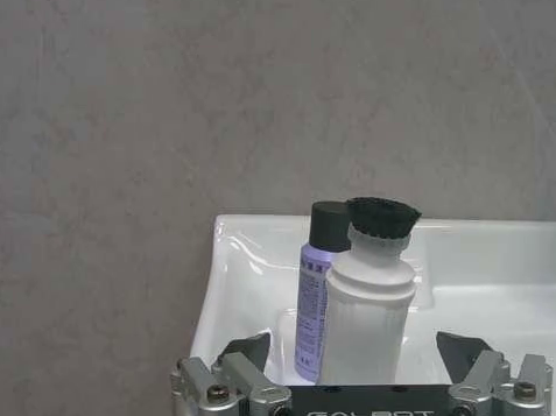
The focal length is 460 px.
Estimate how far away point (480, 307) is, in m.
0.437
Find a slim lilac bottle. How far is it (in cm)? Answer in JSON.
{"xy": [312, 305], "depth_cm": 29.2}
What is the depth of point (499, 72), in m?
0.442
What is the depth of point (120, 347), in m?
0.464
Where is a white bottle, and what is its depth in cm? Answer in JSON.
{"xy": [364, 305], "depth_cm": 18.5}
